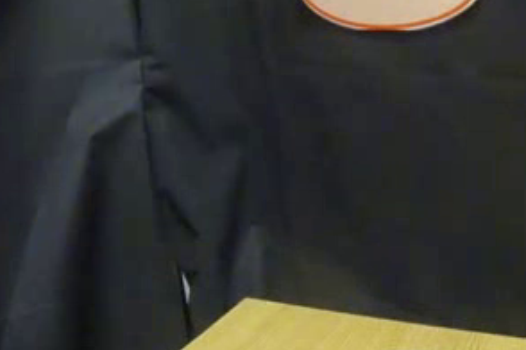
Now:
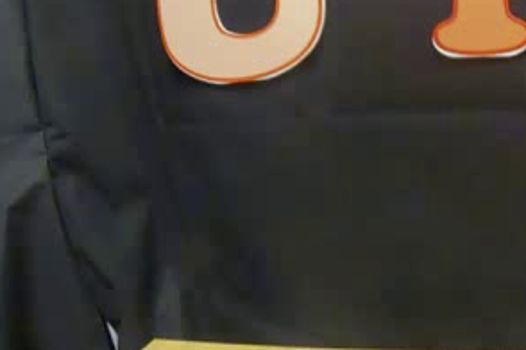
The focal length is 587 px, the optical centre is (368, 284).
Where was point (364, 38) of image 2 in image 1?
[523, 4]
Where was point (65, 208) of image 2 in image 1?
[155, 143]
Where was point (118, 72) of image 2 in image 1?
[229, 8]
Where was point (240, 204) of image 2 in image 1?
[359, 162]
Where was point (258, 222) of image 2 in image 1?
[376, 183]
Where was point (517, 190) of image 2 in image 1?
out of view
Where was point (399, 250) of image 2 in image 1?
out of view
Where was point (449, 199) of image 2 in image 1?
out of view
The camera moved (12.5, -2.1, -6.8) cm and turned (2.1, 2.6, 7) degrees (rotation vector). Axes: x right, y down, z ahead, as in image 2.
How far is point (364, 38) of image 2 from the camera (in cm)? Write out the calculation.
In image 1: (523, 4)
Lens distortion: too large to triangulate
Depth by eye ≈ 71.0 cm
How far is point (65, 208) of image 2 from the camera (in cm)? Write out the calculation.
In image 1: (155, 143)
Lens distortion: too large to triangulate
Depth by eye ≈ 91.9 cm
